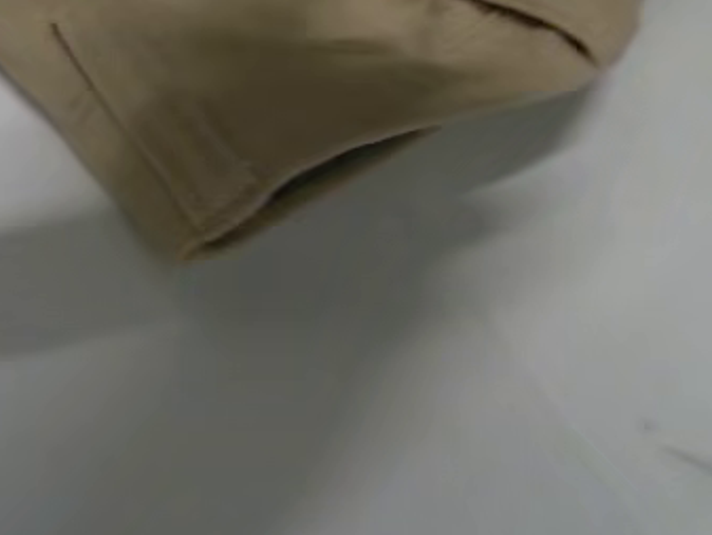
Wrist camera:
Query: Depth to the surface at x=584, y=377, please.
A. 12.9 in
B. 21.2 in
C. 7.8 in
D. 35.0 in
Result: C.
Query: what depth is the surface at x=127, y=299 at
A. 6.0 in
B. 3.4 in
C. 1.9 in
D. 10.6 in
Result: A.
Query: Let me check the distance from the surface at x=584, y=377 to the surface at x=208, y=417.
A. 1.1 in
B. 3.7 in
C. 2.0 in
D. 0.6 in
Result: B.
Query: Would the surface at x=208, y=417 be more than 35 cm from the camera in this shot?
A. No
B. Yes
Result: A.
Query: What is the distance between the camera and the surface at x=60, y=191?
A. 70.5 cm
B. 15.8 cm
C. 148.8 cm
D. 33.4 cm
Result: B.
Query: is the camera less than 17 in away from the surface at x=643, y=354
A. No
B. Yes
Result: B.
